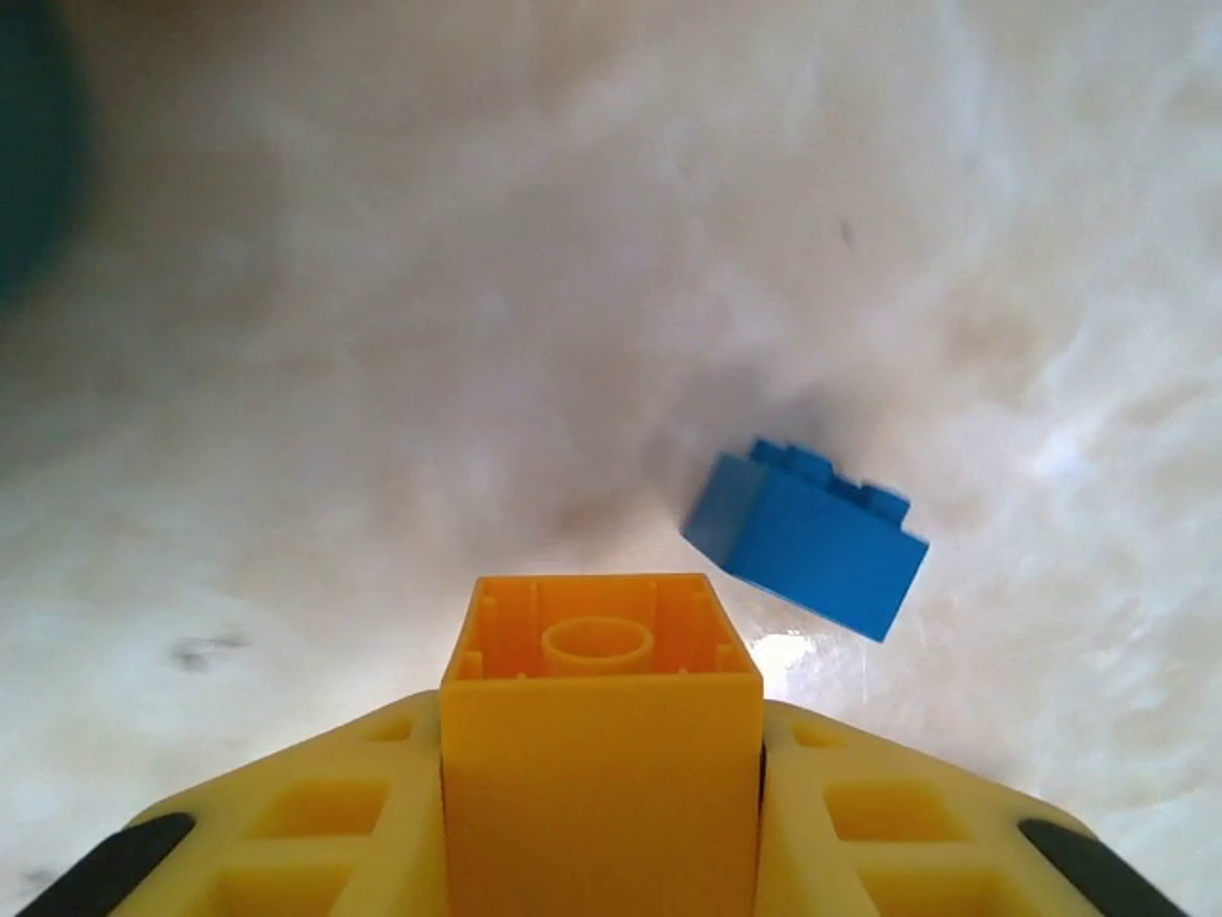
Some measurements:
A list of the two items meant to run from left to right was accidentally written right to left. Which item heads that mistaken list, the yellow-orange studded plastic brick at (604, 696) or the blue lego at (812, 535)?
the blue lego

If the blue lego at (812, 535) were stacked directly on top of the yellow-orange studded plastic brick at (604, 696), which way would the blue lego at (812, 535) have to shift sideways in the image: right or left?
left

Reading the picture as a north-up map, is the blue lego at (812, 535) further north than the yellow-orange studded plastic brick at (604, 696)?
yes

